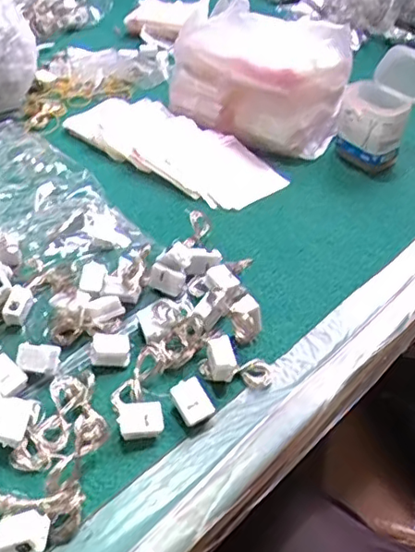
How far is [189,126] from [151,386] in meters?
0.320

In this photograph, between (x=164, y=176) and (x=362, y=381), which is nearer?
(x=362, y=381)

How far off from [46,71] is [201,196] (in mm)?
325

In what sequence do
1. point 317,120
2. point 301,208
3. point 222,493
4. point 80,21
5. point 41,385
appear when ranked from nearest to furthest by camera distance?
point 222,493, point 41,385, point 301,208, point 317,120, point 80,21

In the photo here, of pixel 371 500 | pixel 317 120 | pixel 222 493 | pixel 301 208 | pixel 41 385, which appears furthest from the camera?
pixel 371 500

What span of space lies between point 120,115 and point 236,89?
5.12 inches

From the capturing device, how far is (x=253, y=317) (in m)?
0.412

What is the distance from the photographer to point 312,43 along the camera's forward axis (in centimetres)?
57.9

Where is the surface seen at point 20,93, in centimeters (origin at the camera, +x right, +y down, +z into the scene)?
(-21.3, -20.8, 65.1)

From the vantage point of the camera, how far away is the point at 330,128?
64.0 cm

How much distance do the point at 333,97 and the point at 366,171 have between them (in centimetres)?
8.6

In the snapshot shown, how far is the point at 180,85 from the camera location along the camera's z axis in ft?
2.123

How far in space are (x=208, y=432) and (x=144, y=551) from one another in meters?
0.084

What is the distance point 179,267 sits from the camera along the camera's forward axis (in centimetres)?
46.3

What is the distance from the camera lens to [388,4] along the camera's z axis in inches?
33.71

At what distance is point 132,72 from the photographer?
2.483 ft

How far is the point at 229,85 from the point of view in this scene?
617mm

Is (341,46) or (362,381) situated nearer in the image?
(362,381)

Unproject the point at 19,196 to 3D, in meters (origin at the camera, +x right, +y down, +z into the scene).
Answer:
(-0.169, -0.072, 0.517)

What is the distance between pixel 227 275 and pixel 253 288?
2.9 cm

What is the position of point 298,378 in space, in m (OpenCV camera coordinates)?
(0.064, 0.072, 0.410)

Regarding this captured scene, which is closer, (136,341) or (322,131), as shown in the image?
(136,341)

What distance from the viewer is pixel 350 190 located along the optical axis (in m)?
0.589
